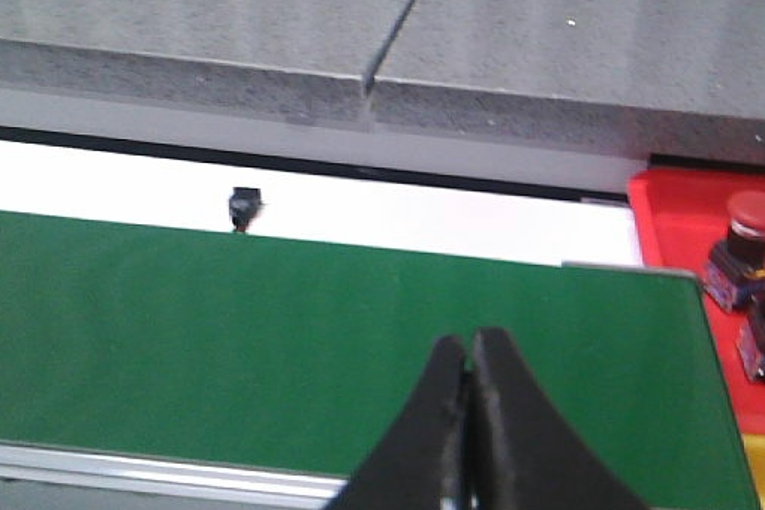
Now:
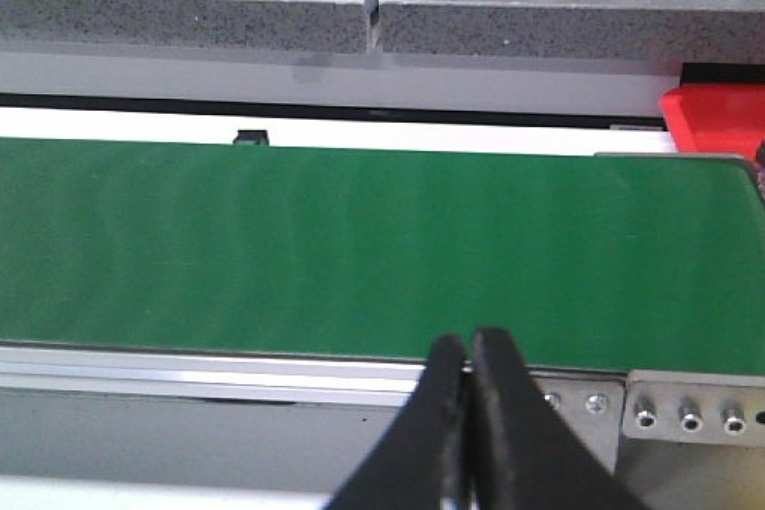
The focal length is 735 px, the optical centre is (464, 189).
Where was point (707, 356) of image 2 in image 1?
[639, 491]
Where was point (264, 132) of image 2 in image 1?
[257, 191]
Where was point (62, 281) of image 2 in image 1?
[80, 380]
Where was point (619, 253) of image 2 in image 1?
[574, 376]
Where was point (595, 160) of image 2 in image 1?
[561, 271]
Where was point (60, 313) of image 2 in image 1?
[80, 415]
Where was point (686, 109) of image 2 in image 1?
[650, 193]
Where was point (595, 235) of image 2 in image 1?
[554, 355]
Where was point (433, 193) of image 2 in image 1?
[414, 299]
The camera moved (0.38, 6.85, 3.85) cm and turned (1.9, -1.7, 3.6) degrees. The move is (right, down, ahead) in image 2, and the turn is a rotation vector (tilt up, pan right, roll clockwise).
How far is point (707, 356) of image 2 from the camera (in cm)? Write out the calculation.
In image 1: (639, 491)
Lens distortion: small
With the camera's turn undone = (639, 491) rotated by (-1.9, 1.7, -3.6) degrees = (685, 510)
Disparity in y = 510 − 356 = 154 px
Pixels from centre = 510 − 189 = 321 px
Depth = (focal length × move down − pixels from centre × move ahead) / disparity = (735 × 6.85 − 321 × 3.85) / 154 = (5034.75 − 1235.85) / 154 = 3798.9 / 154 = 24.7 cm
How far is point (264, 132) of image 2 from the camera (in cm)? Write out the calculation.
In image 1: (257, 191)
Lens distortion: small
With the camera's turn undone = (257, 191) rotated by (-1.9, 1.7, -3.6) degrees = (281, 227)
Disparity in y = 227 − 132 = 95 px
Pixels from centre = 227 − 189 = 38 px
Depth = (focal length × move down − pixels from centre × move ahead) / disparity = (735 × 6.85 − 38 × 3.85) / 95 = (5034.75 − 146.3) / 95 = 4888.45 / 95 = 51.5 cm
